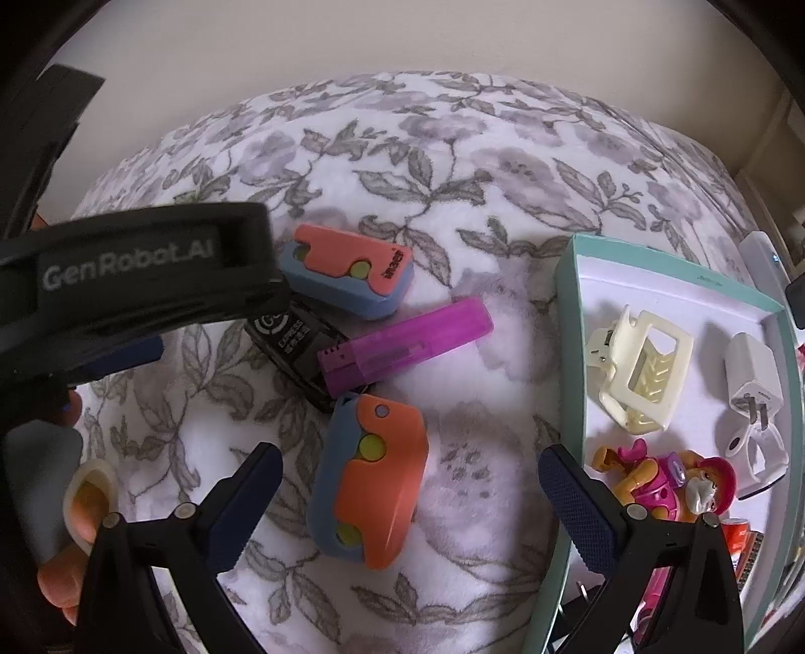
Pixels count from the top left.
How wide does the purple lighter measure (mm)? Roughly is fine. about 20 millimeters
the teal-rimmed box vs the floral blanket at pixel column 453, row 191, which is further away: the floral blanket
